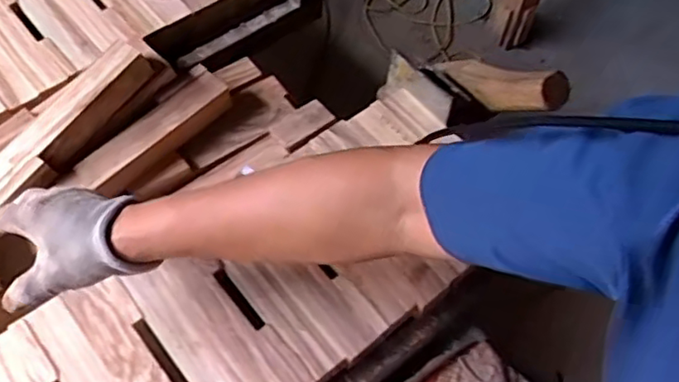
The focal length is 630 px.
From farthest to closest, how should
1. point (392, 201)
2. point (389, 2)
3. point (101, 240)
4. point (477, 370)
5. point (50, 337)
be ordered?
1. point (389, 2)
2. point (477, 370)
3. point (50, 337)
4. point (101, 240)
5. point (392, 201)

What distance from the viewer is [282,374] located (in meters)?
0.651

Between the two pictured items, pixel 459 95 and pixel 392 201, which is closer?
pixel 392 201

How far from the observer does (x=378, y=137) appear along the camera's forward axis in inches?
31.60

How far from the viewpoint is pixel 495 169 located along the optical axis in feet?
1.312

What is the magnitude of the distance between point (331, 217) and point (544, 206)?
0.179 meters

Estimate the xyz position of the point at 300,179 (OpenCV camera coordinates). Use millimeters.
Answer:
(-30, -9, 484)

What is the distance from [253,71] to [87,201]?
16.18 inches

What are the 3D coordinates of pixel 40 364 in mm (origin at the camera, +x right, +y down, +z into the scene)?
(-305, 177, 645)

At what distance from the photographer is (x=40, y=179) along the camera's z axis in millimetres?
729

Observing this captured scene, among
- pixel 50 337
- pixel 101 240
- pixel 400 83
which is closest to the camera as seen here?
pixel 101 240

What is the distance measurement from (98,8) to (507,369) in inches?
29.02

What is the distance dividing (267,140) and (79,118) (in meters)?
0.236

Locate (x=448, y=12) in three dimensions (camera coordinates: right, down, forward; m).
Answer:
(0.351, -0.575, 2.035)

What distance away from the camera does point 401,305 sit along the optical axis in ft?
2.285

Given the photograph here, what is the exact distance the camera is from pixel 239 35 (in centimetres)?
95.8

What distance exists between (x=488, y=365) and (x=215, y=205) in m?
0.421

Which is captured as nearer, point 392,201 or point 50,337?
point 392,201

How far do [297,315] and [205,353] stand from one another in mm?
103

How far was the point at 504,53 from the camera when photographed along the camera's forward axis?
77.70 inches

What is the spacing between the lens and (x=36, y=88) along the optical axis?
0.827 m

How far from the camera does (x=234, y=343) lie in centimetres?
66.6

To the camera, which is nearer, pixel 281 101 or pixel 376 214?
pixel 376 214
